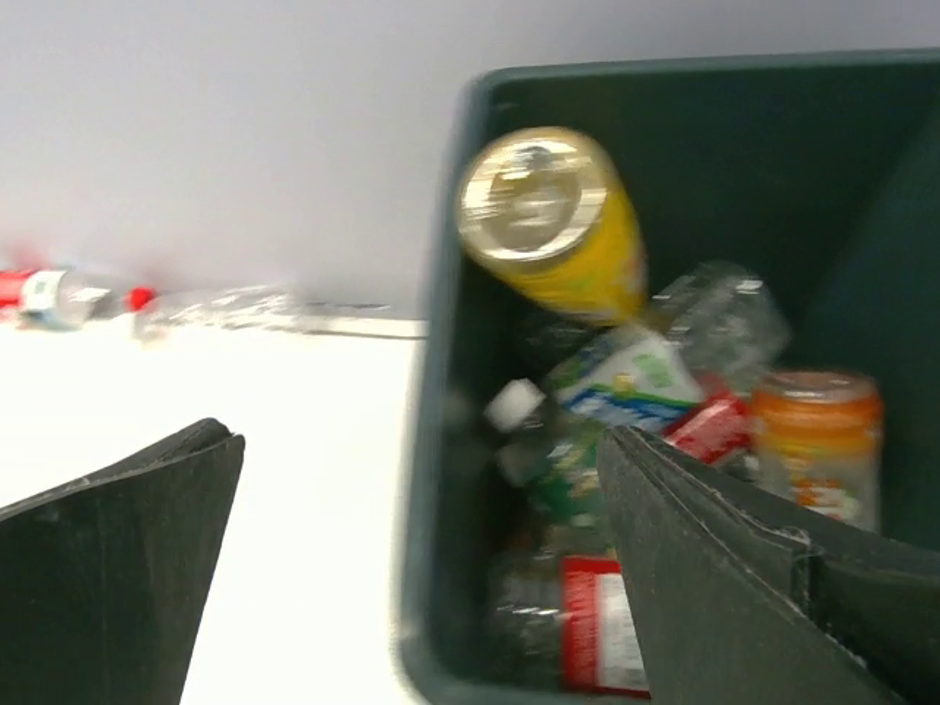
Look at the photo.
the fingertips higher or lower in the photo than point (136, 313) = lower
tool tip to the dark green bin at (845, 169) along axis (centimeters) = 23.0
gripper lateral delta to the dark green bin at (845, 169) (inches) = right: 9.6
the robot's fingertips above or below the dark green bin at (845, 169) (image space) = below
